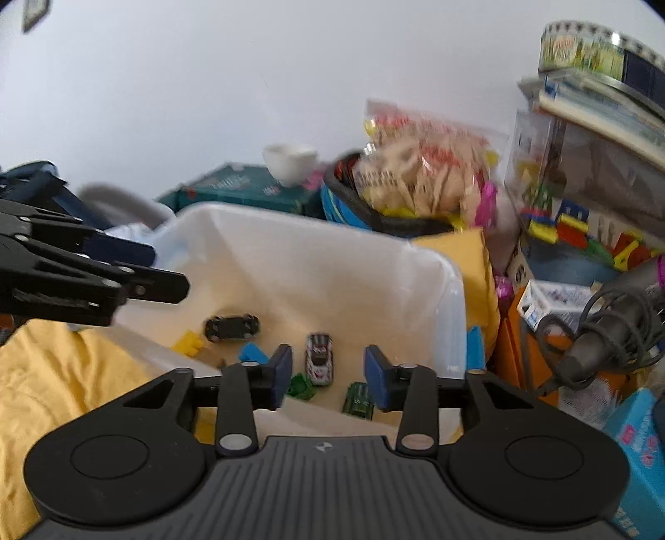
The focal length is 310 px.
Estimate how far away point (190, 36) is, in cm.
49.9
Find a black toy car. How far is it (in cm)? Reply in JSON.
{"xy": [232, 327], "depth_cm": 33.4}
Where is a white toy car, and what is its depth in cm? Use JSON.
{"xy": [319, 359], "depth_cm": 31.3}
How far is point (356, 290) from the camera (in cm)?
30.6
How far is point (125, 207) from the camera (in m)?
0.84
